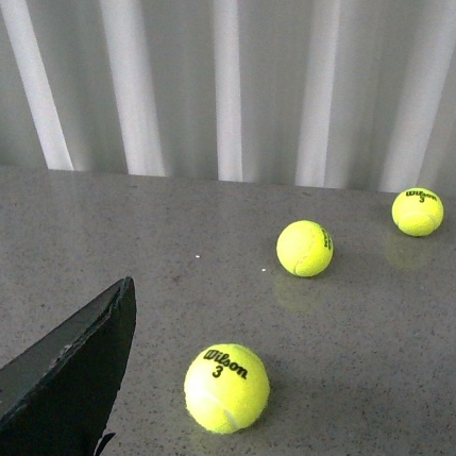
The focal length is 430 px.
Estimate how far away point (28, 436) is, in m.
0.062
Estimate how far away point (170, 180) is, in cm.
71.9
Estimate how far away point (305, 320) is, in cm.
46.0
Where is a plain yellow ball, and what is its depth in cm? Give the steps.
Pixel: (417, 208)
Opposite edges: (392, 212), (443, 212)
Size in the image = 443 − 392 = 51 px
True size ≈ 6.8 cm
Distance from the camera = focal length × true size ÷ size in the image = 430 × 6.8 ÷ 51 = 57.3 cm
